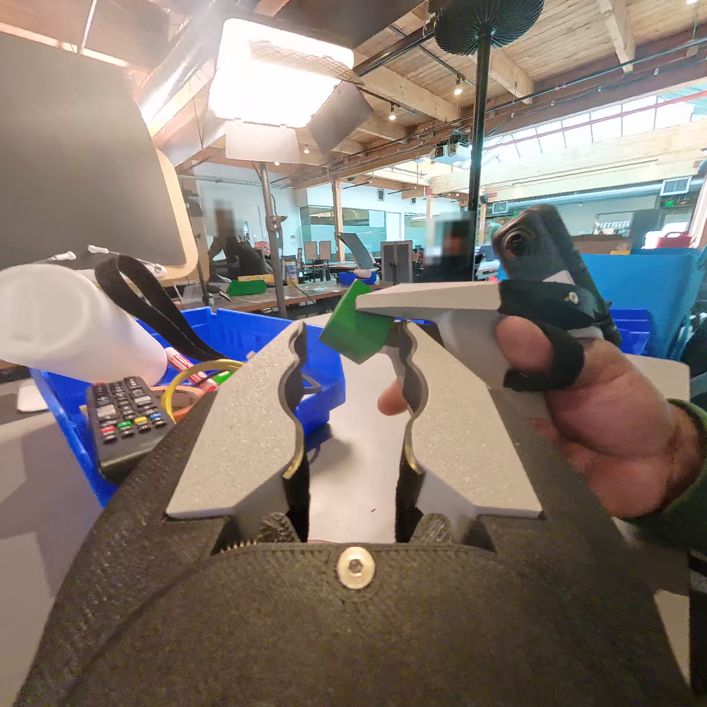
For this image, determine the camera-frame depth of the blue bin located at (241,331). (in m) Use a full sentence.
The camera sees the blue bin located at (241,331) at a depth of 0.428 m.
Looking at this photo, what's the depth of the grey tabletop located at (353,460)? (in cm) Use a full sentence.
The camera sees the grey tabletop located at (353,460) at a depth of 27.7 cm.
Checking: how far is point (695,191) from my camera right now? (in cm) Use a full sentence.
Relative to the camera, point (695,191) sits at a depth of 443.9 cm.
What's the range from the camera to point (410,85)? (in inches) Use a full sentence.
Seen from the camera, point (410,85) lies at a depth of 185.4 in.
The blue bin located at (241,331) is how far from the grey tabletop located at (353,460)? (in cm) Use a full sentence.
The Euclidean distance from the grey tabletop located at (353,460) to the blue bin located at (241,331) measures 24.9 cm.
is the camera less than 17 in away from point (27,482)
Yes
